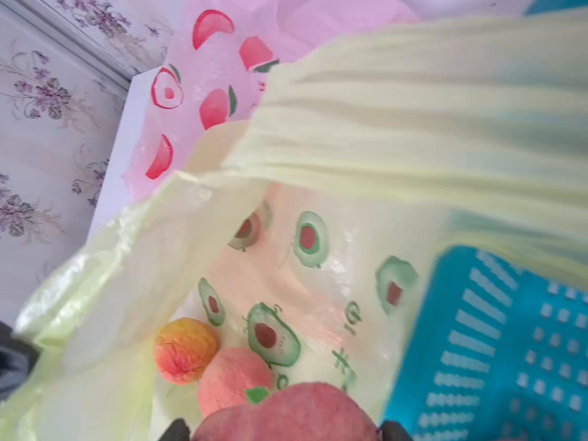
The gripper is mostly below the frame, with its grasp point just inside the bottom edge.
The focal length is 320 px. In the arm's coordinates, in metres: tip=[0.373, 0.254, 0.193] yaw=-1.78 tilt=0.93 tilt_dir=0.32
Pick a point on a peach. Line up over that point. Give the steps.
Peach: pixel (186, 343)
Going straight down, the gripper lands at: (286, 439)
Error right in the picture: about -0.219 m
Error up in the picture: about 0.035 m
Picture right, in the arm's axes = (cos(yaw), sin(yaw)) = (cos(-1.78), sin(-1.78)) = (-0.208, -0.978)
Picture up, in the arm's axes = (-sin(yaw), cos(yaw)) = (0.978, -0.208)
Move = error right * picture right + error up * picture up = -0.219 * (-0.208, -0.978) + 0.035 * (0.978, -0.208) = (0.080, 0.207) m
New position = tip + move = (0.373, 0.254) + (0.080, 0.207) = (0.453, 0.461) m
Length of the move = sqrt(0.080^2 + 0.207^2) = 0.222 m
Lined up to begin with (within 0.02 m)? 0.222 >= 0.02, so no
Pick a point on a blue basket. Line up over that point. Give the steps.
Blue basket: pixel (526, 363)
Going straight down, the gripper lands at: (286, 439)
Error right in the picture: about 0.065 m
Error up in the picture: about 0.020 m
Picture right, in the arm's axes = (cos(yaw), sin(yaw)) = (cos(-1.78), sin(-1.78)) = (-0.208, -0.978)
Picture up, in the arm's axes = (-sin(yaw), cos(yaw)) = (0.978, -0.208)
Move = error right * picture right + error up * picture up = 0.065 * (-0.208, -0.978) + 0.020 * (0.978, -0.208) = (0.006, -0.068) m
New position = tip + move = (0.373, 0.254) + (0.006, -0.068) = (0.379, 0.186) m
Length of the move = sqrt(0.006^2 + (-0.068)^2) = 0.068 m
Lined up to begin with (within 0.02 m)? 0.068 >= 0.02, so no
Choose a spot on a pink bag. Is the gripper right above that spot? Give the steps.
Pink bag: pixel (250, 41)
Going straight down, the gripper lands at: (286, 439)
Error right in the picture: about -0.151 m
Error up in the picture: about 0.368 m
Picture right, in the arm's axes = (cos(yaw), sin(yaw)) = (cos(-1.78), sin(-1.78)) = (-0.208, -0.978)
Picture up, in the arm's axes = (-sin(yaw), cos(yaw)) = (0.978, -0.208)
Move = error right * picture right + error up * picture up = -0.151 * (-0.208, -0.978) + 0.368 * (0.978, -0.208) = (0.391, 0.071) m
New position = tip + move = (0.373, 0.254) + (0.391, 0.071) = (0.764, 0.325) m
Length of the move = sqrt(0.391^2 + 0.071^2) = 0.397 m
Lined up (within 0.02 m)? 0.397 >= 0.02, so no
